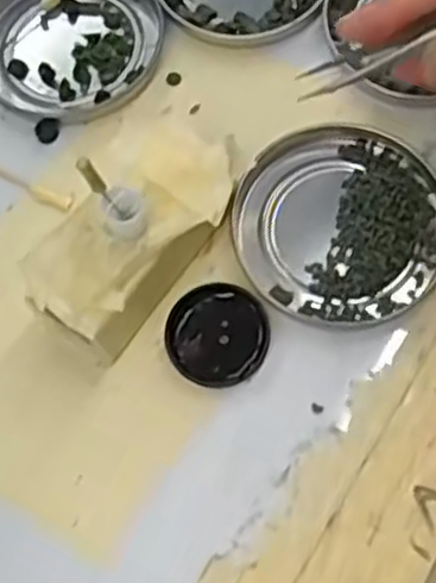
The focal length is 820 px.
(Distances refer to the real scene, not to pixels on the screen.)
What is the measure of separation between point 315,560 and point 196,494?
0.142ft

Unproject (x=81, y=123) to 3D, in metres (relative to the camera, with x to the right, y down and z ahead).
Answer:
(-0.055, -0.068, 0.328)

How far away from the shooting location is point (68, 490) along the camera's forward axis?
284 millimetres

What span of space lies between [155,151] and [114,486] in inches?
4.44

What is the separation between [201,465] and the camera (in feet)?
0.934

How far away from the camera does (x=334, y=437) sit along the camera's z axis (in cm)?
28.3

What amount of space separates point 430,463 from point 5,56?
23.5 centimetres

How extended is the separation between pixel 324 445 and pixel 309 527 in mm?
26

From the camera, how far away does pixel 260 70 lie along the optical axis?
327 mm

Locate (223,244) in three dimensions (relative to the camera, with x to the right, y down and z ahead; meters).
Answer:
(0.002, -0.018, 0.306)

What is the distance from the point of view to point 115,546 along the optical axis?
0.279 metres

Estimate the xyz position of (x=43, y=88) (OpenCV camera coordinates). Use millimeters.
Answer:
(-73, -84, 335)

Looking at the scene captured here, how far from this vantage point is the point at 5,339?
30.1 cm

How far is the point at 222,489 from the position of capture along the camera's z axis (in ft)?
0.924

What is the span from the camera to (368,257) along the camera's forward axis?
0.971ft

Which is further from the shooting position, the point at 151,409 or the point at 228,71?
the point at 228,71

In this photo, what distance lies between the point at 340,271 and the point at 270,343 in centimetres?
3.7

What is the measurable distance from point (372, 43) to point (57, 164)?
13.6cm

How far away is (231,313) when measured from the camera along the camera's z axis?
29.6cm

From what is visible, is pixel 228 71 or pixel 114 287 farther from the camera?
pixel 228 71
